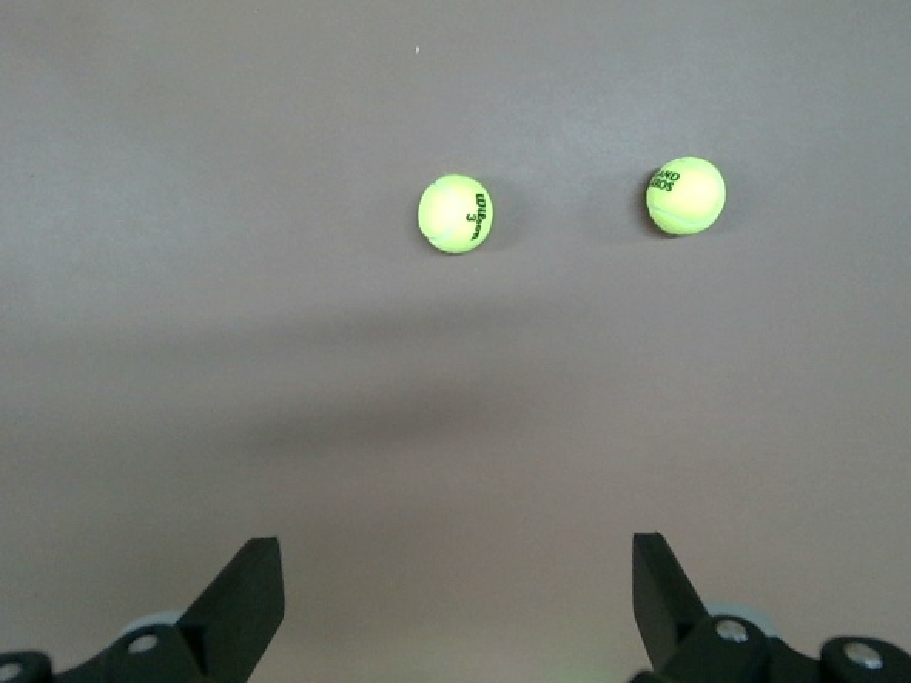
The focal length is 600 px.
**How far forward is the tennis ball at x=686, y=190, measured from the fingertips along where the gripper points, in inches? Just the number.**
14.1

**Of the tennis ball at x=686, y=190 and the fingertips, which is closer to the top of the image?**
the tennis ball at x=686, y=190

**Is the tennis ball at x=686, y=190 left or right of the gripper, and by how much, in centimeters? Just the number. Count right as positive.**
17.6

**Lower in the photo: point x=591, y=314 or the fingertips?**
the fingertips

